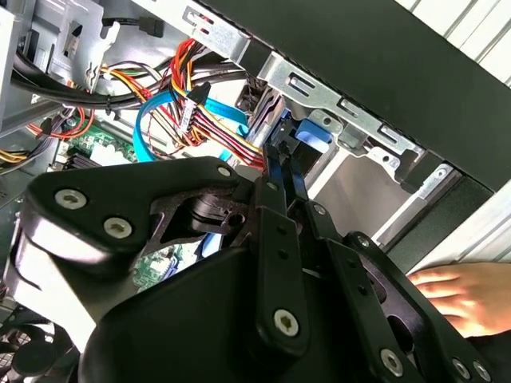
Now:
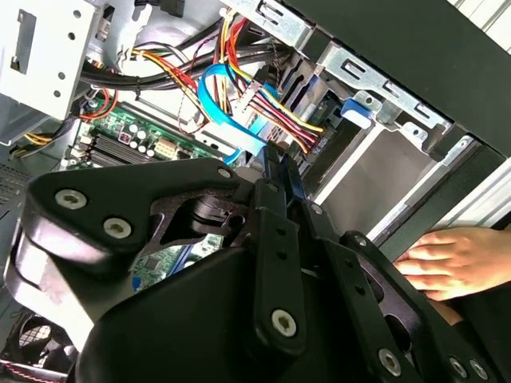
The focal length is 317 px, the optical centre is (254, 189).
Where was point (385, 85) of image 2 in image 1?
[339, 103]
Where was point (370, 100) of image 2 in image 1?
[328, 120]
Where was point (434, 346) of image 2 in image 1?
on the gripper
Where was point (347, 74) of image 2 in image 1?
[294, 90]
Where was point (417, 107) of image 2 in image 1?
[380, 129]
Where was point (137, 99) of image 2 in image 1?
[116, 118]
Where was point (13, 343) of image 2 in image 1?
out of view
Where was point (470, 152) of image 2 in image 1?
[450, 184]
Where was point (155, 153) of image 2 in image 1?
hidden
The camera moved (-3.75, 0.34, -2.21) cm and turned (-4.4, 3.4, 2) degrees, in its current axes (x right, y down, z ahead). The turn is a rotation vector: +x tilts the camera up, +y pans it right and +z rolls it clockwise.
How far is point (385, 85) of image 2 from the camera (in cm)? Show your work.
Match in image 1: (339, 103)
Lens distortion: small
Without the rotation = (339, 103) rotated by (4.4, -3.4, -2) degrees = (317, 75)
Disparity in x = 317 − 385 = -68 px
Pixels from centre = 317 − 254 = 63 px
Depth = (focal length × move right − pixels from centre × move ahead) ÷ disparity = (317 × (-3.75) − 63 × (-2.21)) ÷ (-68) = (-1188.75 − (-139.23)) ÷ (-68) = -1049.52 ÷ (-68) = 15.4 cm
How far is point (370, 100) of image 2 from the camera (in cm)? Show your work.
Match in image 1: (328, 120)
Lens distortion: small
Without the rotation = (328, 120) rotated by (4.4, -3.4, -2) degrees = (307, 93)
Disparity in x = 307 − 370 = -63 px
Pixels from centre = 307 − 254 = 53 px
Depth = (focal length × move right − pixels from centre × move ahead) ÷ disparity = (317 × (-3.75) − 53 × (-2.21)) ÷ (-63) = (-1188.75 − (-117.13)) ÷ (-63) = -1071.62 ÷ (-63) = 17.0 cm
